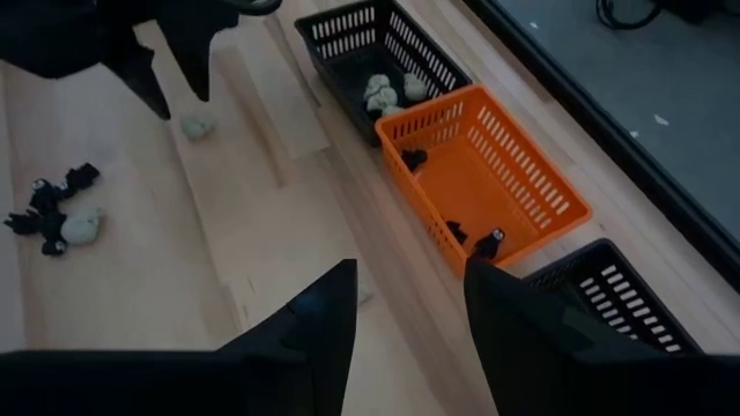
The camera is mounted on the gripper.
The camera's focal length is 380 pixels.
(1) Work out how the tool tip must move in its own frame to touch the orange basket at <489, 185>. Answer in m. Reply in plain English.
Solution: In the end effector's own frame, reaching the orange basket at <489, 185> takes a move of 0.100 meters to the right, 0.047 meters down and 0.248 meters forward.
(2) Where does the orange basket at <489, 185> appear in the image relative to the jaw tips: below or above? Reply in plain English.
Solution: The orange basket at <489, 185> appears above the jaw tips in the image.
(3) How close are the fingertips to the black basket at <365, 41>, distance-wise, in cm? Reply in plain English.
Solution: The black basket at <365, 41> is located 38.4 centimeters from the end effector's fingertips.
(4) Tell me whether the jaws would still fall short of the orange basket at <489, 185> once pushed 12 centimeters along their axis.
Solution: Yes
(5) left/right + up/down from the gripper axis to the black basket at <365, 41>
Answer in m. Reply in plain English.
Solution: The in-plane displacement from the gripper axis to the black basket at <365, 41> amounts to 0.019 meters to the left and 0.087 meters up.
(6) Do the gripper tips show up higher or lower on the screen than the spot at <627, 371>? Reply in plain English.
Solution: In the image, the gripper tips appear higher than the spot at <627, 371>.
